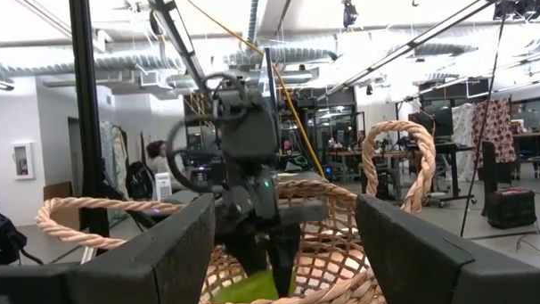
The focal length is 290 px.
Query: What's the camera's distance to pixel (126, 95)?
Result: roughly 5.35m
Query: Which of the two, pixel (384, 94) or pixel (166, 241), is further from the camera?
Result: pixel (384, 94)
Query: between pixel (249, 157) and pixel (176, 90) which is further from camera
Result: pixel (176, 90)
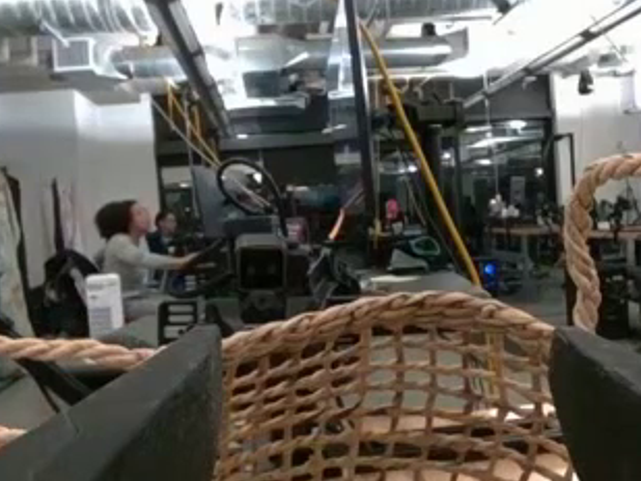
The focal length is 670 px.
Query: What's the camera's distance to pixel (152, 479)?
Result: roughly 0.08m
Query: Which of the two, pixel (500, 139) or pixel (156, 426), is further from the camera?
Result: pixel (500, 139)
Query: between pixel (380, 11) and pixel (119, 434) which is further from camera
Result: pixel (380, 11)
